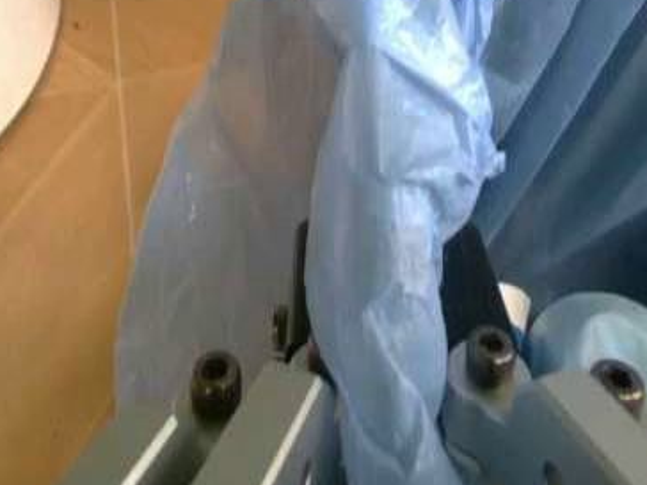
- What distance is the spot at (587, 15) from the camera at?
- The camera is 18.9 cm from the spot at (587, 15).
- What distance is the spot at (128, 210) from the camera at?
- The camera is 48.9 cm from the spot at (128, 210).
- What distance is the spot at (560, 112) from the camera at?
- The camera is 21.0 cm from the spot at (560, 112).
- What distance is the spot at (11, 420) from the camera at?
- The camera is 42.2 cm from the spot at (11, 420).
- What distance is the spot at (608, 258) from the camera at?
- The camera is 24.8 cm from the spot at (608, 258).
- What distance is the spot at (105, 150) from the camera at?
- The camera is 50.7 cm from the spot at (105, 150).
